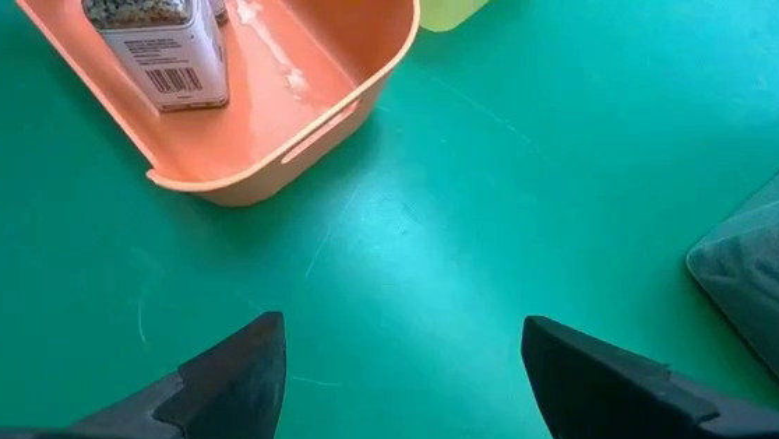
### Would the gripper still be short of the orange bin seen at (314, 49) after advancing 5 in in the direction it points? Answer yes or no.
yes

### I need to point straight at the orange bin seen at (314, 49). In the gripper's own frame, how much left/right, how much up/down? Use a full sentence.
It's 4.3 cm to the left and 7.5 cm up in the gripper's frame.

